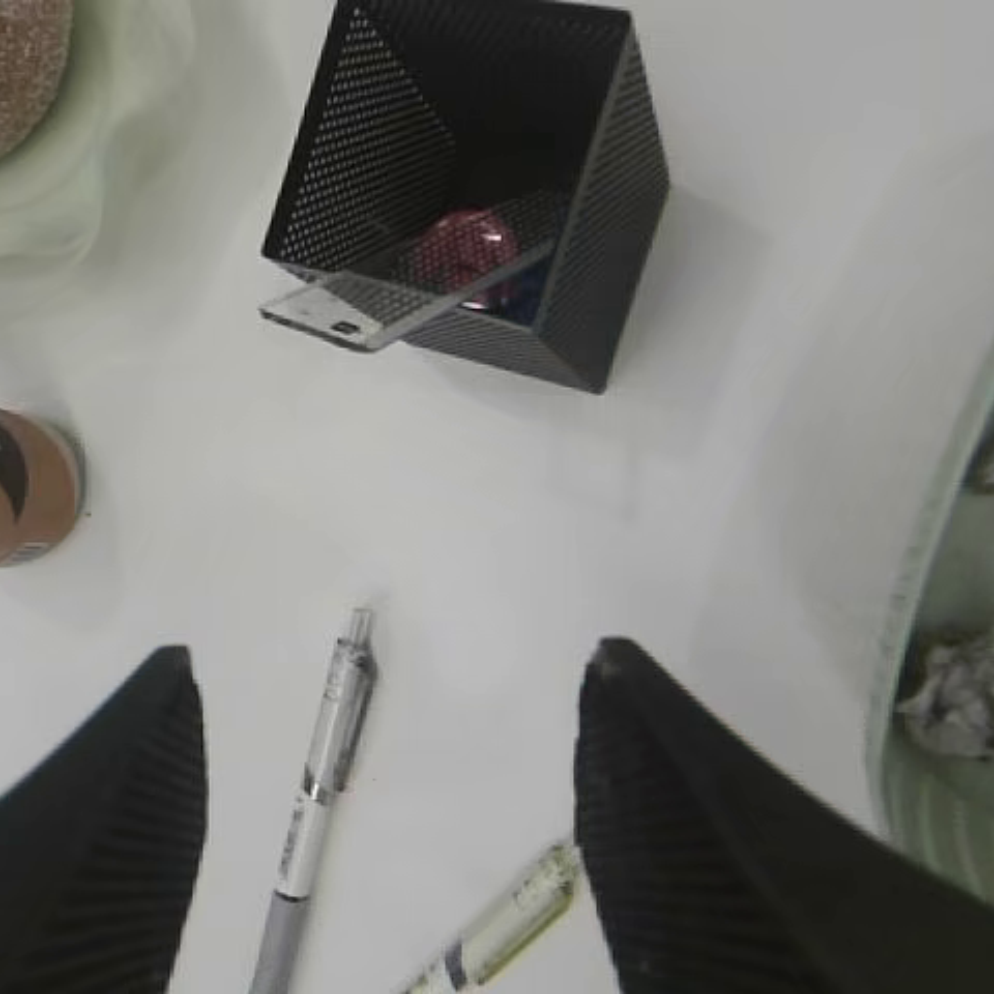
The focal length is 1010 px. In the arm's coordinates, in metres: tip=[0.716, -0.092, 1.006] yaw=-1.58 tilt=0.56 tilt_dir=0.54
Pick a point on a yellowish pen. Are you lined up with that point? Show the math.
Yellowish pen: at (514, 943)
Going straight down, the gripper lands at: (580, 564)
Offset right in the image ≈ -0.021 m
Offset up in the image ≈ -0.115 m
Image right, in the arm's axes = (cos(yaw), sin(yaw)) = (cos(-1.58), sin(-1.58)) = (-0.009, -1.000)
Image up, in the arm's axes = (-sin(yaw), cos(yaw)) = (1.000, -0.009)
Move = offset right × image right + offset up × image up = -0.021 × (-0.009, -1.000) + (-0.115) × (1.000, -0.009) = (-0.115, 0.022) m
Target = tip + move = (0.716, -0.092) + (-0.115, 0.022) = (0.601, -0.070) m
Distance to move = √((-0.115)² + 0.022²) = 0.117 m
Lined up (within 0.02 m)? 0.117 ≥ 0.02, so no
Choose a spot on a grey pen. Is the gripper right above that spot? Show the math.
Grey pen: at (317, 796)
Going straight down, the gripper lands at: (580, 564)
Offset right in the image ≈ -0.085 m
Offset up in the image ≈ -0.076 m
Image right, in the arm's axes = (cos(yaw), sin(yaw)) = (cos(-1.58), sin(-1.58)) = (-0.009, -1.000)
Image up, in the arm's axes = (-sin(yaw), cos(yaw)) = (1.000, -0.009)
Move = offset right × image right + offset up × image up = -0.085 × (-0.009, -1.000) + (-0.076) × (1.000, -0.009) = (-0.075, 0.086) m
Target = tip + move = (0.716, -0.092) + (-0.075, 0.086) = (0.641, -0.006) m
Distance to move = √((-0.075)² + 0.086²) = 0.114 m
Lined up (within 0.02 m)? 0.114 ≥ 0.02, so no
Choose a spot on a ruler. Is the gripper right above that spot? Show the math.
Ruler: at (386, 305)
Going straight down, the gripper lands at: (580, 564)
Offset right in the image ≈ -0.027 m
Offset up in the image ≈ 0.062 m
Image right, in the arm's axes = (cos(yaw), sin(yaw)) = (cos(-1.58), sin(-1.58)) = (-0.009, -1.000)
Image up, in the arm's axes = (-sin(yaw), cos(yaw)) = (1.000, -0.009)
Move = offset right × image right + offset up × image up = -0.027 × (-0.009, -1.000) + 0.062 × (1.000, -0.009) = (0.062, 0.026) m
Target = tip + move = (0.716, -0.092) + (0.062, 0.026) = (0.778, -0.066) m
Distance to move = √(0.062² + 0.026²) = 0.067 m
Lined up (within 0.02 m)? 0.067 ≥ 0.02, so no
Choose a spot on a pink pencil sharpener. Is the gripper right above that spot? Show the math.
Pink pencil sharpener: at (456, 243)
Going straight down, the gripper lands at: (580, 564)
Offset right in the image ≈ -0.033 m
Offset up in the image ≈ 0.098 m
Image right, in the arm's axes = (cos(yaw), sin(yaw)) = (cos(-1.58), sin(-1.58)) = (-0.009, -1.000)
Image up, in the arm's axes = (-sin(yaw), cos(yaw)) = (1.000, -0.009)
Move = offset right × image right + offset up × image up = -0.033 × (-0.009, -1.000) + 0.098 × (1.000, -0.009) = (0.098, 0.032) m
Target = tip + move = (0.716, -0.092) + (0.098, 0.032) = (0.814, -0.060) m
Distance to move = √(0.098² + 0.032²) = 0.103 m
Lined up (within 0.02 m)? 0.103 ≥ 0.02, so no
